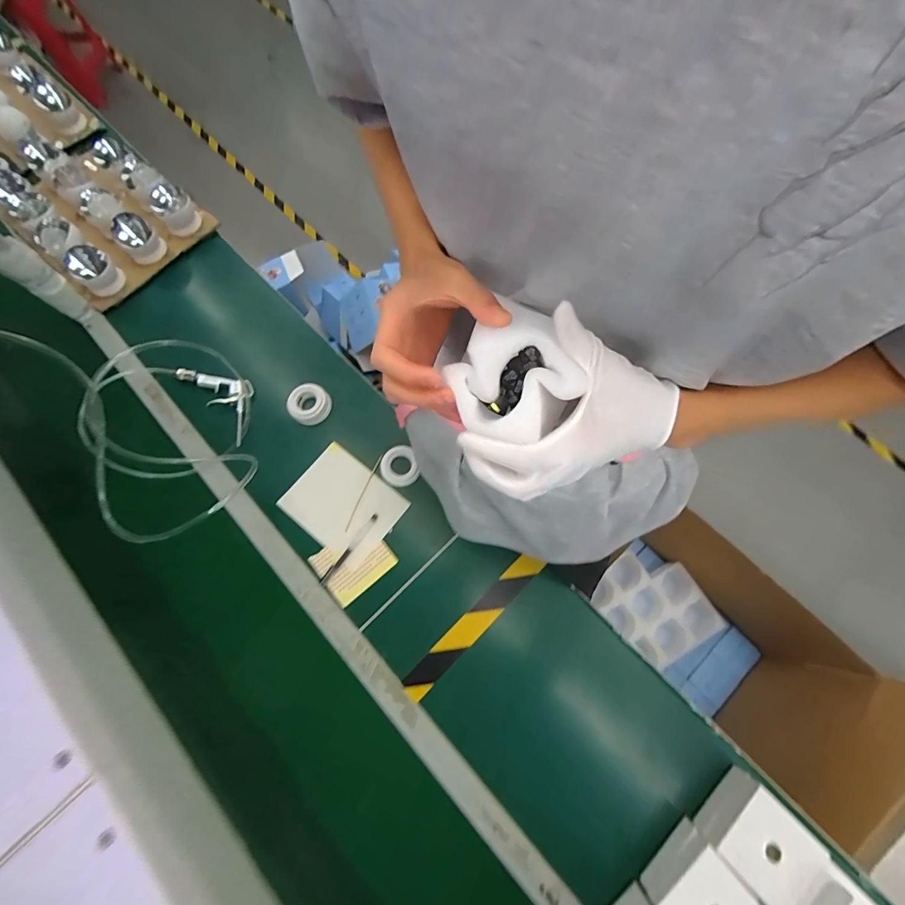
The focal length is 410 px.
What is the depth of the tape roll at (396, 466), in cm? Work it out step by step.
Edges: (398, 445), (398, 488)
Actual span: about 7.8 cm
Apparent span = 488 - 445 = 43 px
Distance = focal length * actual span / apparent span = 410 * 7.8 / 43 = 74.4 cm
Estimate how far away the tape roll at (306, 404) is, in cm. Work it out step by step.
Edges: (285, 404), (332, 404)
Actual span: about 8.8 cm
Apparent span = 332 - 285 = 47 px
Distance = focal length * actual span / apparent span = 410 * 8.8 / 47 = 76.8 cm
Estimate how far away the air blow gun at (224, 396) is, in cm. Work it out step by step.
Edges: (175, 369), (241, 445)
Actual span: about 19.1 cm
Apparent span = sqrt((241 - 175)^2 + (445 - 369)^2) = 101 px
Distance = focal length * actual span / apparent span = 410 * 19.1 / 101 = 77.5 cm
